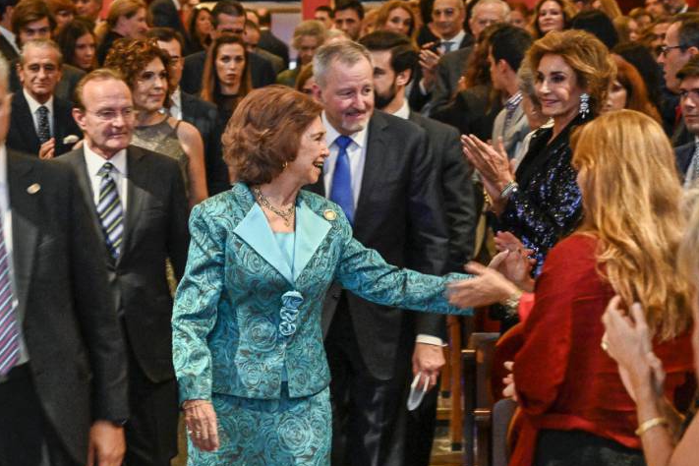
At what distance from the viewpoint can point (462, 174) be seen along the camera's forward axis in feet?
16.9

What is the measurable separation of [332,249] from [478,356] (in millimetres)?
950

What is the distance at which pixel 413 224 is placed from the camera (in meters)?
4.95

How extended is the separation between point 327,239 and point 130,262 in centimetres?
114

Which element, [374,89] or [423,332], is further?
[374,89]

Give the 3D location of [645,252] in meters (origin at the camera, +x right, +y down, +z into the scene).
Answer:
(0.68, 0.04, 3.14)

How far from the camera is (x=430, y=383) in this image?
4.70m

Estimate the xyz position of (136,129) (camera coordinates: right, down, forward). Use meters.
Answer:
(-0.91, -0.44, 5.78)

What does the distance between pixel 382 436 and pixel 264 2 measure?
14.6 meters

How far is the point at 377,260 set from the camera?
4135 millimetres

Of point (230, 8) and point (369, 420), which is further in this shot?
point (230, 8)

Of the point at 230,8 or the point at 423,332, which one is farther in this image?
the point at 230,8

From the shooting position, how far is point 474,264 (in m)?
3.93

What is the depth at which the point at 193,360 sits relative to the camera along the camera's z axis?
371cm

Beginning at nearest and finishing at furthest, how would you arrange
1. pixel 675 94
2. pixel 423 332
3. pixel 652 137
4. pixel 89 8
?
pixel 652 137, pixel 423 332, pixel 675 94, pixel 89 8

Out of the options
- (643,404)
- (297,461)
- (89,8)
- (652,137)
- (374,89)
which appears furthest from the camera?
(89,8)

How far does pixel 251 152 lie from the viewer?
3904 millimetres

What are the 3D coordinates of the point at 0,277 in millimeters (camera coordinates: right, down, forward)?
(-878, 112, 3375)

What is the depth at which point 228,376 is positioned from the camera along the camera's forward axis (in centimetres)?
381

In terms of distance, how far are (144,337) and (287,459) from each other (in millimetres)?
1203

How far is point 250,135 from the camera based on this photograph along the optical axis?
3913mm

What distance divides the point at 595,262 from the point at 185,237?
2.14 meters

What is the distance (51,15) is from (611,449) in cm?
675
